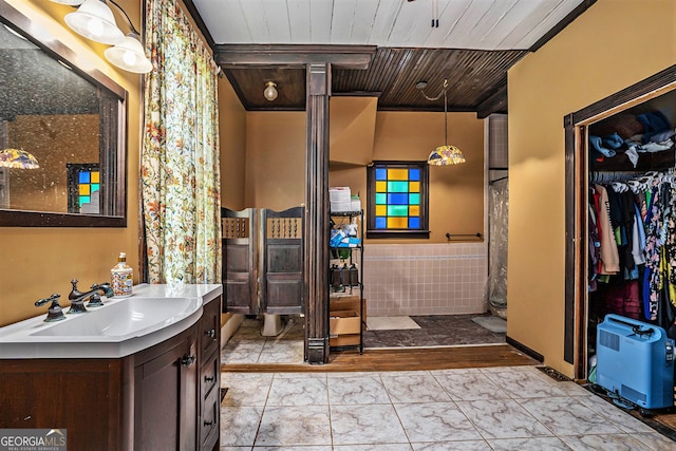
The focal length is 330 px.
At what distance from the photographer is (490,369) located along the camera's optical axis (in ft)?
9.38

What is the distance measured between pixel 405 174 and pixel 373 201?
612 millimetres

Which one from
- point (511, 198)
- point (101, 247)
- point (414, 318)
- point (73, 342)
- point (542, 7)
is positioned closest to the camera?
point (73, 342)

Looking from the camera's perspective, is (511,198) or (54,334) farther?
(511,198)

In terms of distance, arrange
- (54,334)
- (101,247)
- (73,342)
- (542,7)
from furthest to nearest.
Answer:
1. (542,7)
2. (101,247)
3. (54,334)
4. (73,342)

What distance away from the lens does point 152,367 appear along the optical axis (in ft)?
3.36

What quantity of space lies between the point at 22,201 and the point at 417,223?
4.33m

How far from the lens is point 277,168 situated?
461 centimetres

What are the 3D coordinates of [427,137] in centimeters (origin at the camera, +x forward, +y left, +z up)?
(479, -129, 126)

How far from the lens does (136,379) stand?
0.96 m

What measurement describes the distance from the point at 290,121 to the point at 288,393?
3.47m

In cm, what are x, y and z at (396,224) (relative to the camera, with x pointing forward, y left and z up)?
(479, -85, 2)

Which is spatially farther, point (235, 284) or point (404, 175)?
point (404, 175)

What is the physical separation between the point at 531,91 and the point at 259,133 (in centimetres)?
328

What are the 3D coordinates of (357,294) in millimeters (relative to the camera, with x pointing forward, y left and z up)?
(4258, -251, -880)

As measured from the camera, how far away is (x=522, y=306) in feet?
10.7

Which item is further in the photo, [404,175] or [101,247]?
[404,175]

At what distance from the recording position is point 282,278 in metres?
3.11

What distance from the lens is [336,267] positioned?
10.8 feet

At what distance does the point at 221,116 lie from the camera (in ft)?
11.1

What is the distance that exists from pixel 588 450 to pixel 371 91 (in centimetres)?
382

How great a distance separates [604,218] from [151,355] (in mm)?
3198

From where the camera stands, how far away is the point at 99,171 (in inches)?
60.3
